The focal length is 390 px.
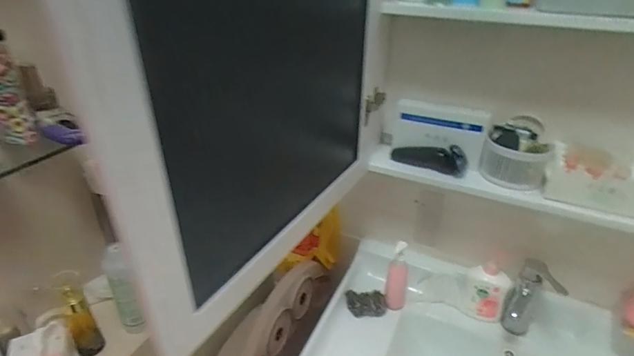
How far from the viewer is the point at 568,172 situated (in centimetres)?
68.4

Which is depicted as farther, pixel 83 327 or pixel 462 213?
pixel 462 213

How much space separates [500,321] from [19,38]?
1.080m

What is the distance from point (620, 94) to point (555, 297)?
1.494 ft

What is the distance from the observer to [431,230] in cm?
96.9

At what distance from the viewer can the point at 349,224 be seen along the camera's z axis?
1.037 meters

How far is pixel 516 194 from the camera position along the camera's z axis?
762 millimetres

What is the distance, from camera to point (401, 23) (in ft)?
2.384

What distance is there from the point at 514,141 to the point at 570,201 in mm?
143

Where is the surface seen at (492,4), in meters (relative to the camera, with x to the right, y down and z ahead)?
(0.292, -0.289, 0.647)

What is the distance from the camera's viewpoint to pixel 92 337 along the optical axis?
766mm

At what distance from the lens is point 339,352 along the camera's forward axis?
830mm

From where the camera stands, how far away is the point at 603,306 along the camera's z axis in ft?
2.808

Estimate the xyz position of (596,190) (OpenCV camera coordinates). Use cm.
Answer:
(48.6, 2.2, 67.7)

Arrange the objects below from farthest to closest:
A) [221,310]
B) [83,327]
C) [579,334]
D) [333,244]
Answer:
1. [333,244]
2. [579,334]
3. [83,327]
4. [221,310]

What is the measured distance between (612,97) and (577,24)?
23.3 centimetres

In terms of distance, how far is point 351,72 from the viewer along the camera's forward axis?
0.724 m

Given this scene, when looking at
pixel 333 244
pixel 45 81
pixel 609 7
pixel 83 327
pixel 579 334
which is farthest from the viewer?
pixel 333 244

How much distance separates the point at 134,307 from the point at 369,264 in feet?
1.838

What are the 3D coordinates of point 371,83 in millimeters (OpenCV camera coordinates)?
(103, -180, 738)

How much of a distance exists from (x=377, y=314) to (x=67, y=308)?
0.641 m

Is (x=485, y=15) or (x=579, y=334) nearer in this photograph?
(x=485, y=15)

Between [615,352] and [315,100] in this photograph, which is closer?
[315,100]
